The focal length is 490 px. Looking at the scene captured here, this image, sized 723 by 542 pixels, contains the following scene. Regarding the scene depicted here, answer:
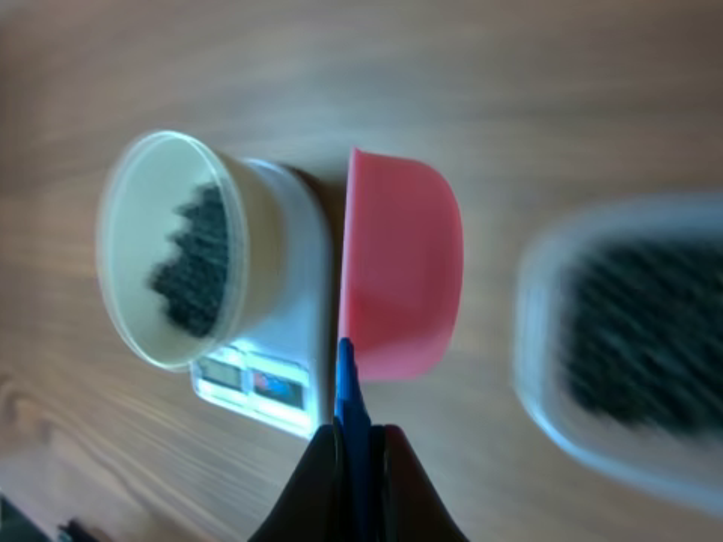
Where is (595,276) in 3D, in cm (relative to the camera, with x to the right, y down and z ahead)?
(11.2, 0.3, 23.1)

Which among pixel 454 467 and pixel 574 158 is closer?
pixel 574 158

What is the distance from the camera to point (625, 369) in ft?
0.748

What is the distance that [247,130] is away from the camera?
0.438 m

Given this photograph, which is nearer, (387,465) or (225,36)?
(387,465)

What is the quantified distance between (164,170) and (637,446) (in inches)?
14.39

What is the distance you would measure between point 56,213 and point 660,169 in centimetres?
70.8

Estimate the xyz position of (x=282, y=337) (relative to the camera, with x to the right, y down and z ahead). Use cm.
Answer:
(-6.3, 5.3, 39.0)

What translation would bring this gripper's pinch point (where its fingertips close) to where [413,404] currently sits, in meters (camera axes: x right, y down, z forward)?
(0.037, 0.061, 0.255)

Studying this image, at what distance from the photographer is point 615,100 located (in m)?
0.267

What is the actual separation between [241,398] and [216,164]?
21.8 centimetres

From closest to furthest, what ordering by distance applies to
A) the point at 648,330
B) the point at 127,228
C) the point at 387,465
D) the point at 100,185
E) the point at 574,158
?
the point at 387,465
the point at 648,330
the point at 574,158
the point at 127,228
the point at 100,185

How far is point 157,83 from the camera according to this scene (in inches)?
20.37

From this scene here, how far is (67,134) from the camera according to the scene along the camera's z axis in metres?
0.640

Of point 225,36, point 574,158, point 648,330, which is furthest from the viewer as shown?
point 225,36

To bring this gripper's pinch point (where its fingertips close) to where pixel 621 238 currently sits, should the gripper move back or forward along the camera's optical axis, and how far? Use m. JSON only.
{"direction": "forward", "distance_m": 0.122}

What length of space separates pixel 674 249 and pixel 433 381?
17.8 centimetres

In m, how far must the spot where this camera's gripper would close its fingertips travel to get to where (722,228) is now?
0.183

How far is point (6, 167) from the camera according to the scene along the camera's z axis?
76.0 centimetres

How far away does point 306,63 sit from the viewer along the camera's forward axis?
1.296 ft

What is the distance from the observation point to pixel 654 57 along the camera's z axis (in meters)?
0.255

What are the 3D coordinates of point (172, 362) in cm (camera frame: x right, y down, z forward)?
(-13.6, 6.6, 35.2)

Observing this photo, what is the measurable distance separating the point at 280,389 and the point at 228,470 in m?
0.140

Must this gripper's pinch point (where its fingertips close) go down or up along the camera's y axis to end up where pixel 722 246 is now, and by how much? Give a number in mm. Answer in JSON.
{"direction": "up", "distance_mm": 45}

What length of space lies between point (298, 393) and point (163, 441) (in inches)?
9.60

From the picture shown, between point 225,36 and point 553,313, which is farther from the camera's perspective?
point 225,36

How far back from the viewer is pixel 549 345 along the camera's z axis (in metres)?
0.232
